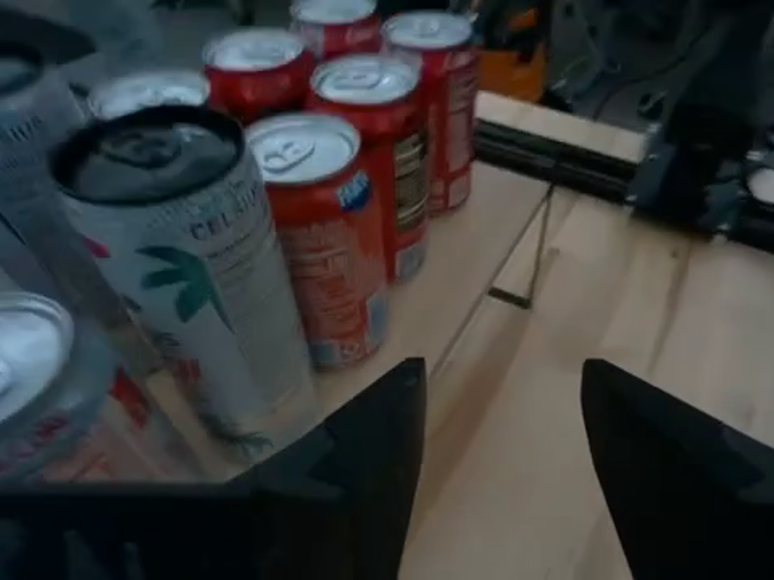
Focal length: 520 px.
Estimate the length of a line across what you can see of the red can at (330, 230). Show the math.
Physical size ≈ 12.7 cm
Edge pixels: (296, 115), (367, 355)
Apparent size = √((367 − 296)² + (355 − 115)²) = 250 px
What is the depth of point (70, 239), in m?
0.210
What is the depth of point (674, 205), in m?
0.610
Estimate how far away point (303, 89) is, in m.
0.291
